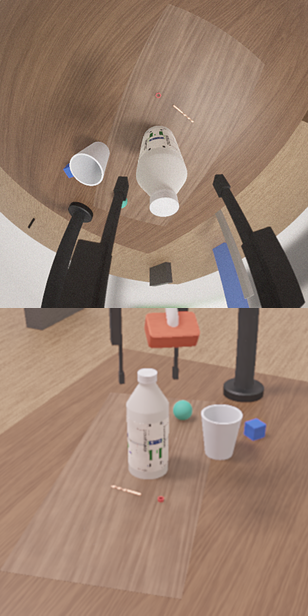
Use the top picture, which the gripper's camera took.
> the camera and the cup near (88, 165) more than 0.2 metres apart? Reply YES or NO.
YES.
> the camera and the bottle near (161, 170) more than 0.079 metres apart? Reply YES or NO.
YES.
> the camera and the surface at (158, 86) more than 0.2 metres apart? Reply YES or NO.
YES.
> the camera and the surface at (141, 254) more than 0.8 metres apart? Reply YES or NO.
YES.
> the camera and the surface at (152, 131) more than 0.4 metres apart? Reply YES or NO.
NO.
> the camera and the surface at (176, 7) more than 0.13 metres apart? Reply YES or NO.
YES.
